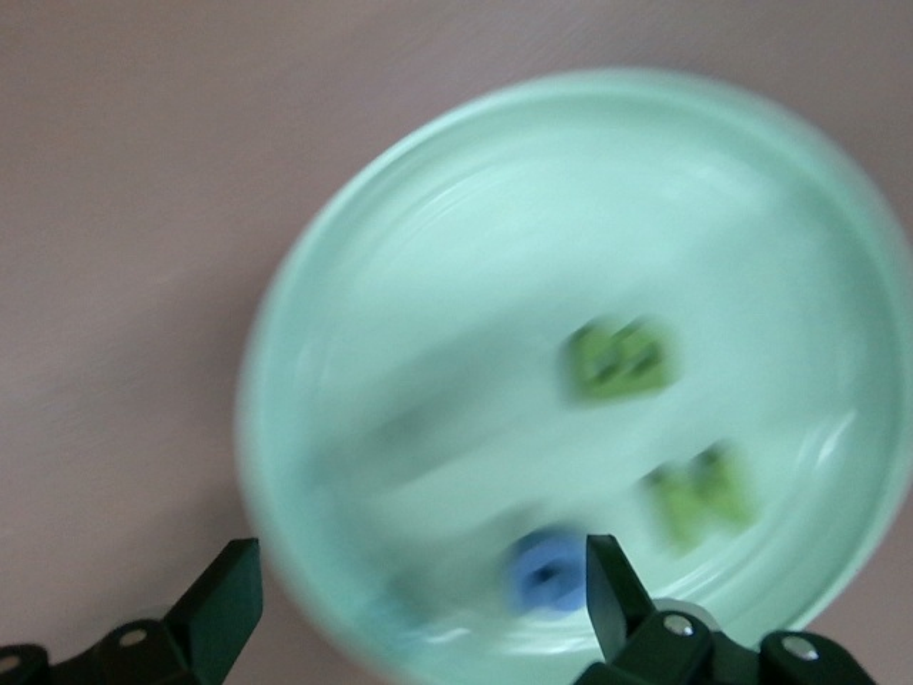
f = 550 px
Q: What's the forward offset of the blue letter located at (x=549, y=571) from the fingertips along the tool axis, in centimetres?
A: 2.4 centimetres
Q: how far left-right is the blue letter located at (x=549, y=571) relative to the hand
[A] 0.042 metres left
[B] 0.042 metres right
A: B
